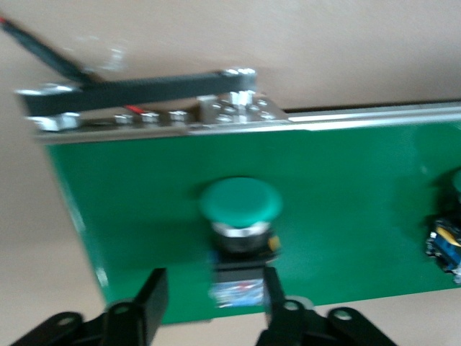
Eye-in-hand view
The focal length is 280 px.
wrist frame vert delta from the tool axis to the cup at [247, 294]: Not visible.
